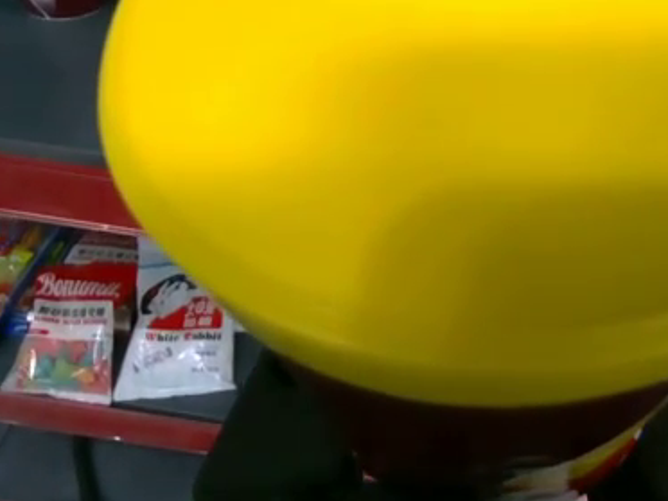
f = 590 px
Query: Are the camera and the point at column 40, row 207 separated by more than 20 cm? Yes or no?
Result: Yes
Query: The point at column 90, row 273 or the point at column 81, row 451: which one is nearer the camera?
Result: The point at column 90, row 273
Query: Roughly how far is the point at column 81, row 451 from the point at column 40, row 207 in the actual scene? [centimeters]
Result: Approx. 81.8 cm
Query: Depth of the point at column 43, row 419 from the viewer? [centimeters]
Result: Approx. 74.1 cm
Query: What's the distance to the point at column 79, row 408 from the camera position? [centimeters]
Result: Approx. 72.1 cm
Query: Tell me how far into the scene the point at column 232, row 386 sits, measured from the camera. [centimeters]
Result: Approx. 71.0 cm
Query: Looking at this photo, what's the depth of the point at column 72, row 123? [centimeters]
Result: Approx. 39.5 cm
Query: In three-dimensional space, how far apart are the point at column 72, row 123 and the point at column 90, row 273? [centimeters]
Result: Approx. 41.3 cm
